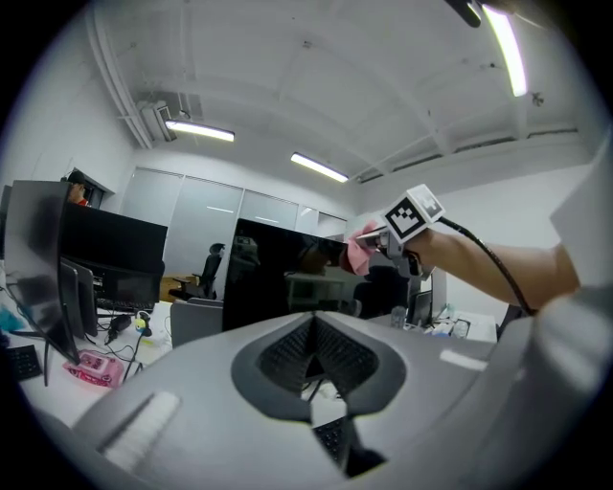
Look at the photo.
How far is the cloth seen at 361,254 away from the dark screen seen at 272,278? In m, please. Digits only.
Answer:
0.22
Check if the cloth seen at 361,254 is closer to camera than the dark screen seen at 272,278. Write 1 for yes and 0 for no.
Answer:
0
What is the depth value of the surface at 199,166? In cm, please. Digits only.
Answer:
218
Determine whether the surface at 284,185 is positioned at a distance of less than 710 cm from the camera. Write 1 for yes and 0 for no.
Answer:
1
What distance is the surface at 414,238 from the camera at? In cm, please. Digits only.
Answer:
22
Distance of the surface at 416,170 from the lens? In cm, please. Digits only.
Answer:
250
